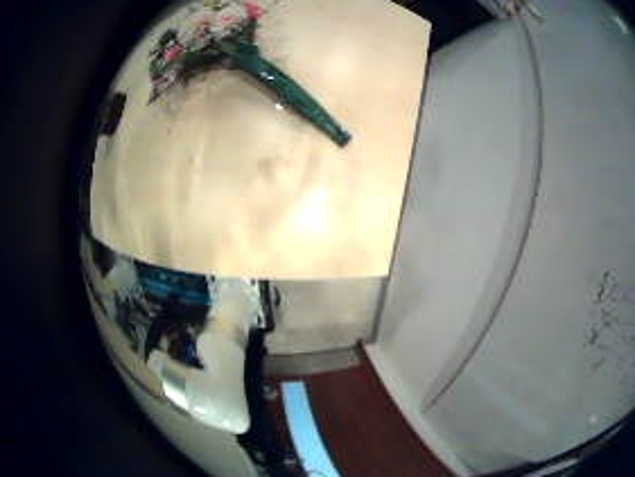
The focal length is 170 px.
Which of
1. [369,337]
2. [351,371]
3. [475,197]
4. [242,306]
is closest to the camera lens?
[242,306]

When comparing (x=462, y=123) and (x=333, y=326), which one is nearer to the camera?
(x=462, y=123)

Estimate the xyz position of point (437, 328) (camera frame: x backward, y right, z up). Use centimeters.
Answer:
(-68.4, 57.4, -50.7)

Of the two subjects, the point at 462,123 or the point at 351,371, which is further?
the point at 351,371

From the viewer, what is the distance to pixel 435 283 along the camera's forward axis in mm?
721

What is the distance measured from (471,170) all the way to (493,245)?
349mm

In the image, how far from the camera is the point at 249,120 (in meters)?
0.277

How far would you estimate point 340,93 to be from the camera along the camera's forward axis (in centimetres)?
26.4

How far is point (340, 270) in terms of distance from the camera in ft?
1.296

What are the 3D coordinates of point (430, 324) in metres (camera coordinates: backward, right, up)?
(-0.737, 0.567, -0.500)

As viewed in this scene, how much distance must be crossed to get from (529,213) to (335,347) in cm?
172.8

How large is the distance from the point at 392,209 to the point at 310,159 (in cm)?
20.8

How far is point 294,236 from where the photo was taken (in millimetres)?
358

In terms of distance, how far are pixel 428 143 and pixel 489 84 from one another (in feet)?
1.629

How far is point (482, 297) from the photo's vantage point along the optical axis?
43.8cm

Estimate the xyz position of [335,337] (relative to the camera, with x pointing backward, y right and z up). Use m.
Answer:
(-1.428, 0.103, -0.881)

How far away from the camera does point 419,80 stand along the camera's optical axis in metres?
0.246

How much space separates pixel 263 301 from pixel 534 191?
2.979ft

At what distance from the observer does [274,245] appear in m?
0.360

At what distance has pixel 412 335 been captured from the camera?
0.891 meters

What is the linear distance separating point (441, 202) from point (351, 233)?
2.100 ft

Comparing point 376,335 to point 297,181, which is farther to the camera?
point 376,335

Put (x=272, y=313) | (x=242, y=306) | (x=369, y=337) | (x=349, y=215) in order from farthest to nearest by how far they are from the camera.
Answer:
(x=369, y=337)
(x=272, y=313)
(x=242, y=306)
(x=349, y=215)
